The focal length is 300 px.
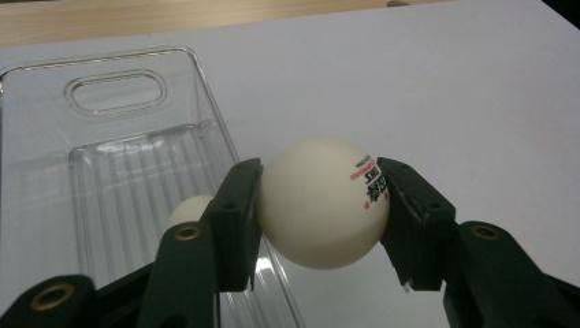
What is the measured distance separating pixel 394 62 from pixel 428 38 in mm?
81

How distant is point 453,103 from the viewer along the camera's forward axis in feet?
1.035

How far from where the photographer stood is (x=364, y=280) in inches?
7.93

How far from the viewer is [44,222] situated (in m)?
0.186

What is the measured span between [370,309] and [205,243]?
16.1 centimetres

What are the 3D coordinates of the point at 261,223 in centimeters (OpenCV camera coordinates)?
(-0.9, 1.8, 9.2)

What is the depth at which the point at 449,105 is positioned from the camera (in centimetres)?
31.2

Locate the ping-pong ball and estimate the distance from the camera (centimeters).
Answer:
(322, 202), 6.9 centimeters

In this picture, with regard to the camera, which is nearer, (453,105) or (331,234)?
(331,234)

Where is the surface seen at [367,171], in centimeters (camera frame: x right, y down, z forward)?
(1.9, 0.2, 7.2)

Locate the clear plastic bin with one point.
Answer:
(41, 170)

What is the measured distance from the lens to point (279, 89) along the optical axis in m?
0.279

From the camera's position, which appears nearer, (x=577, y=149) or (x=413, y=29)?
(x=577, y=149)

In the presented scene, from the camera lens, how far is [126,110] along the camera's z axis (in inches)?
8.87

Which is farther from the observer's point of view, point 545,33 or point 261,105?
point 545,33

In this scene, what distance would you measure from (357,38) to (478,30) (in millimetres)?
194

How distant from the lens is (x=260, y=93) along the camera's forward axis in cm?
27.2

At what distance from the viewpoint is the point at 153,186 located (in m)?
0.210

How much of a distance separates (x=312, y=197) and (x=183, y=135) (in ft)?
0.623
